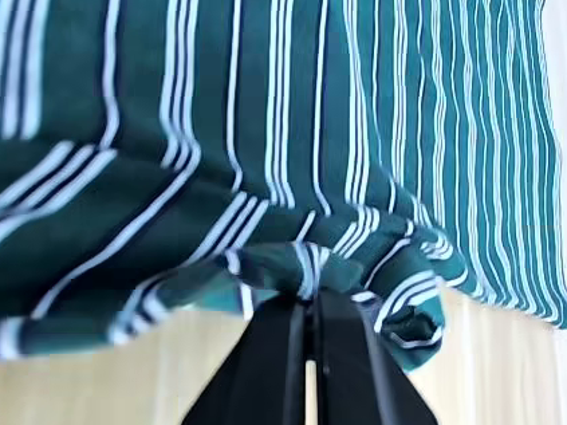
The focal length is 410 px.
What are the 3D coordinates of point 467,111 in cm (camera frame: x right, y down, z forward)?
(12.7, -6.8, 29.9)

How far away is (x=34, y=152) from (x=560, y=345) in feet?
1.327

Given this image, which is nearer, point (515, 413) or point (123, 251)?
point (123, 251)

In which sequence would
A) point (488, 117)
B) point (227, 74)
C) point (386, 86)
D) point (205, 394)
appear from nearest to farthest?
point (205, 394) → point (227, 74) → point (386, 86) → point (488, 117)

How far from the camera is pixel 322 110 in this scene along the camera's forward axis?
18.6 centimetres

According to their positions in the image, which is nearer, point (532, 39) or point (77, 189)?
point (77, 189)

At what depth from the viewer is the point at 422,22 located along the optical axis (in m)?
0.272

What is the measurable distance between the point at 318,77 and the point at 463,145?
0.478 ft

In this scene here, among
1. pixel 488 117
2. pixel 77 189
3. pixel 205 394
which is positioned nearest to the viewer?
pixel 205 394

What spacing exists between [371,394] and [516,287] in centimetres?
29.3

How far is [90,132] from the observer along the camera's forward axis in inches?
4.74

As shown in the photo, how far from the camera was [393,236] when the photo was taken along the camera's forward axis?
19.4 cm

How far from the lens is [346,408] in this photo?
0.193 feet

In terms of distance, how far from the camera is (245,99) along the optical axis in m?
0.160

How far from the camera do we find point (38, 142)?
11.2 cm

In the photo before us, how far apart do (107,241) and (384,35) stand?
18.9cm

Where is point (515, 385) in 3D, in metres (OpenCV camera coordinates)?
(0.164, 0.122, 0.279)

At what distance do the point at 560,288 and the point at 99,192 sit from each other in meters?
0.389

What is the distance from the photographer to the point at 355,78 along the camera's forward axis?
20.6cm

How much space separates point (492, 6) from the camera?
354 millimetres

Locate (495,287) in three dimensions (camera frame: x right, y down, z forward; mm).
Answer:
(146, 52, 281)

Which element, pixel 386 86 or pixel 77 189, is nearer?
pixel 77 189
